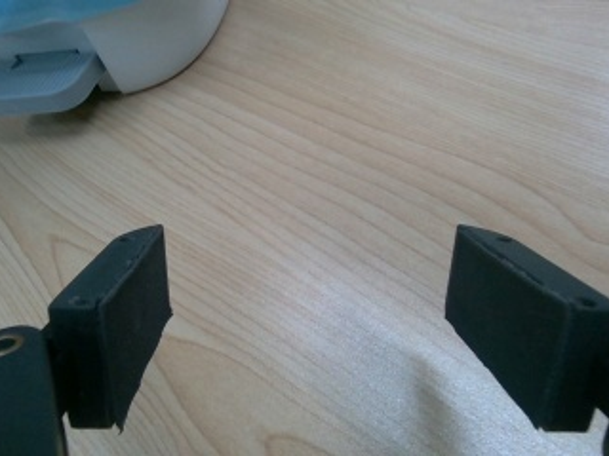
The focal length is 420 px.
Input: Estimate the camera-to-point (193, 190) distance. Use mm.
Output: 184 mm.
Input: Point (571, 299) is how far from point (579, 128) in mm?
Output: 143 mm.
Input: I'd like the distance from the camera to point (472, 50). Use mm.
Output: 219 mm.
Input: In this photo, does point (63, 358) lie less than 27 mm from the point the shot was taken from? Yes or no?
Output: No.
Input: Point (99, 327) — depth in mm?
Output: 63 mm.
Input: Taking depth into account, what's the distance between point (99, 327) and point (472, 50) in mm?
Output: 224 mm.
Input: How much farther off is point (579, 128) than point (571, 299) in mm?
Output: 111 mm.
